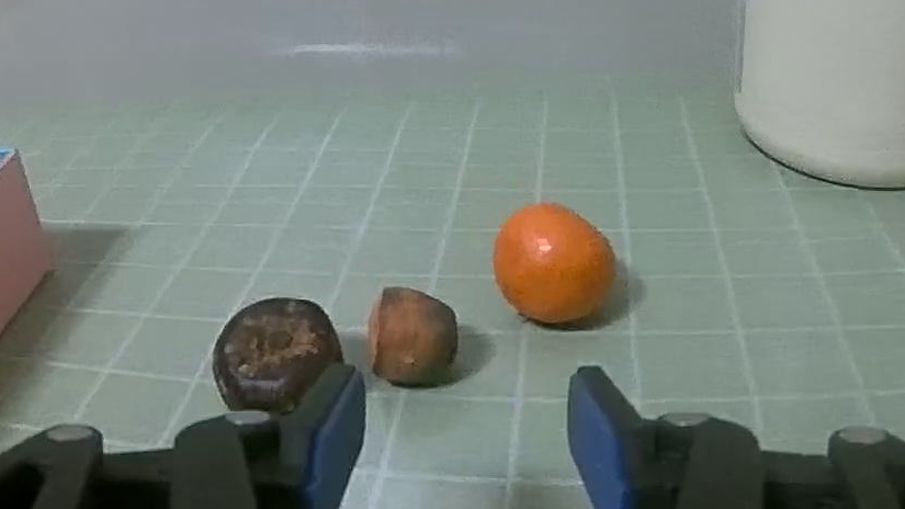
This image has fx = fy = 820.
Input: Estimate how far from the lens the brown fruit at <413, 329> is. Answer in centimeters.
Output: 24.3 cm
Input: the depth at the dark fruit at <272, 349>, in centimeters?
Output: 23.9 cm
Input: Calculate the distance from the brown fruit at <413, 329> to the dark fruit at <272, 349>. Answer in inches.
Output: 1.7 in
